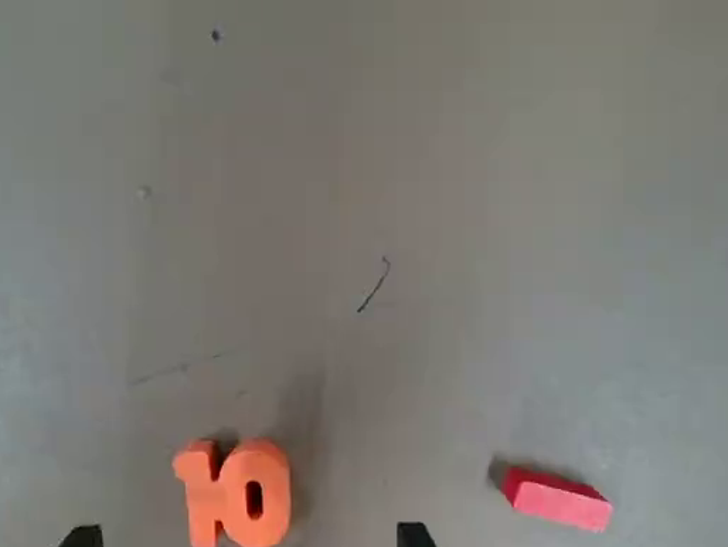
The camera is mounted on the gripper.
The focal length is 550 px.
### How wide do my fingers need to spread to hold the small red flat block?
16 millimeters

